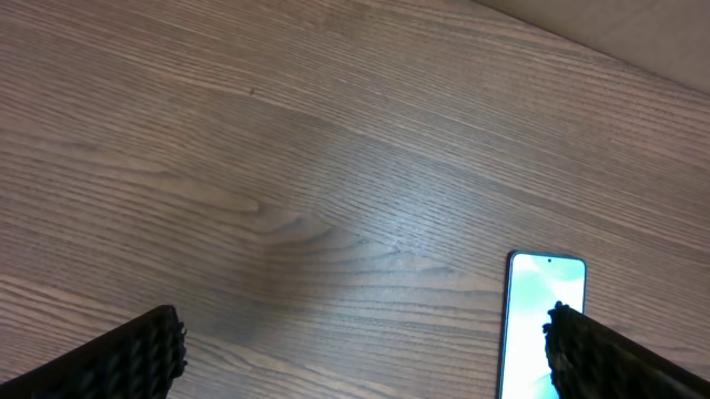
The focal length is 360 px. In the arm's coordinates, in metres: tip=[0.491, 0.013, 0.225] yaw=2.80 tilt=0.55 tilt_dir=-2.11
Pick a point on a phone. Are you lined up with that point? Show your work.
Phone: pixel (546, 276)
Spot straight below the gripper: (323, 259)
Offset right in the picture: about 0.206 m
Offset up in the picture: about -0.015 m
Picture right, in the arm's axes = (cos(yaw), sin(yaw)) = (cos(2.80), sin(2.80)) = (-0.942, 0.335)
Picture up, in the arm's axes = (-sin(yaw), cos(yaw)) = (-0.335, -0.942)
Move = offset right * picture right + offset up * picture up = 0.206 * (-0.942, 0.335) + (-0.015) * (-0.335, -0.942) = (-0.189, 0.083) m
Target = tip + move = (0.491, 0.013) + (-0.189, 0.083) = (0.302, 0.096) m
Length of the move = sqrt((-0.189)^2 + 0.083^2) = 0.206 m
Lined up (within 0.02 m)? 0.206 >= 0.02, so no
